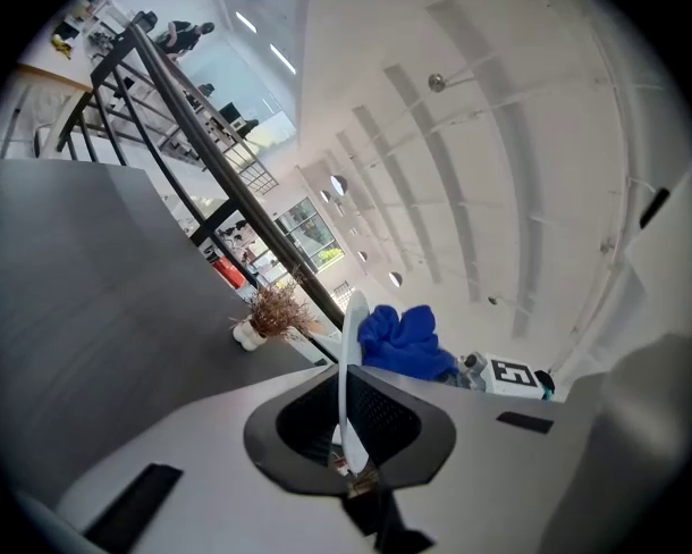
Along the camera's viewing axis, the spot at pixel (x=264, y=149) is 3.67 metres out.
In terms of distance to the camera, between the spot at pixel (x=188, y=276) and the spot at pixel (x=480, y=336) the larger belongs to the spot at pixel (x=480, y=336).
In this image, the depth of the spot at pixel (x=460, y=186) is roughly 2.57 metres.
